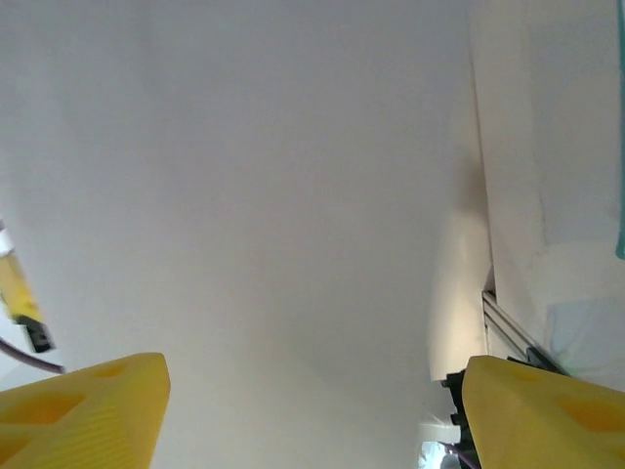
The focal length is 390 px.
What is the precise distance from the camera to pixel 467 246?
776 mm

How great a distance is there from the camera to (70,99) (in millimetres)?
713

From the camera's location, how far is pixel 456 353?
81.6cm

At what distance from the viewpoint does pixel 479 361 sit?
0.087m

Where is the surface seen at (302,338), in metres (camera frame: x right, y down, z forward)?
(-0.017, 0.214, 0.789)

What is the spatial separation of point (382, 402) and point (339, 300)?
24.2 centimetres

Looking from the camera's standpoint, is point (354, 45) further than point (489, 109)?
Yes

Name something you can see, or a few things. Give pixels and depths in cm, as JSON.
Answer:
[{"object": "sheet", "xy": [272, 177], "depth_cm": 73.4}]

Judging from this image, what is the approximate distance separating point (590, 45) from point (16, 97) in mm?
888

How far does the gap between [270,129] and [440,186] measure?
35.0 centimetres

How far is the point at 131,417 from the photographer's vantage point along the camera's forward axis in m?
0.076

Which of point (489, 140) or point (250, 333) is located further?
point (250, 333)

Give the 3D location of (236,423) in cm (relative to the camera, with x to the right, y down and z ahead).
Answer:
(-15.0, 38.4, 77.5)

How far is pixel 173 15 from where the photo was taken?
681 mm

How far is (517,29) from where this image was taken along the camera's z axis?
0.478 m

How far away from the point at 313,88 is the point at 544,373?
2.338 feet

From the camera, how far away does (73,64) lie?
2.302 ft

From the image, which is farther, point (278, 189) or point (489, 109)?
point (278, 189)
